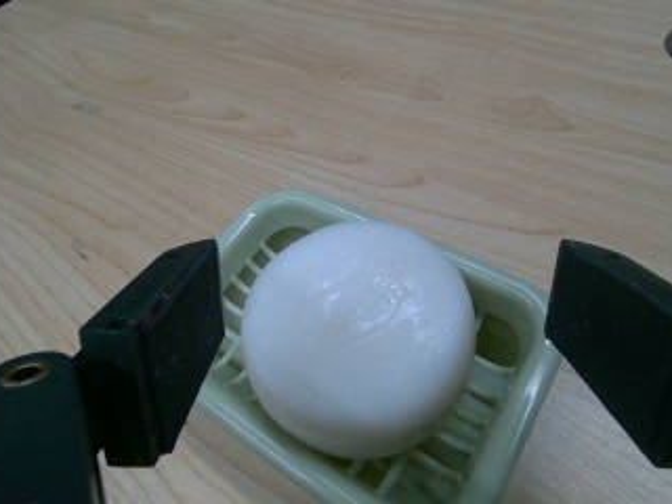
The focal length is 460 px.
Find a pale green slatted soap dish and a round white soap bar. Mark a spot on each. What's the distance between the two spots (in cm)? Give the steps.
Pale green slatted soap dish: at (454, 469), depth ≈ 12.7 cm
Round white soap bar: at (355, 322), depth ≈ 11.9 cm
Offset across the image ≈ 5.1 cm
Depth offset = 12.7 − 11.9 = 0.8 cm
Total distance = √(offset across the image² + depth offset²) = √(5.1² + 0.8²) = 5.2 cm
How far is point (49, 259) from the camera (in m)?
0.226
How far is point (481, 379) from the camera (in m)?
0.142
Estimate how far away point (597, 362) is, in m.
0.082
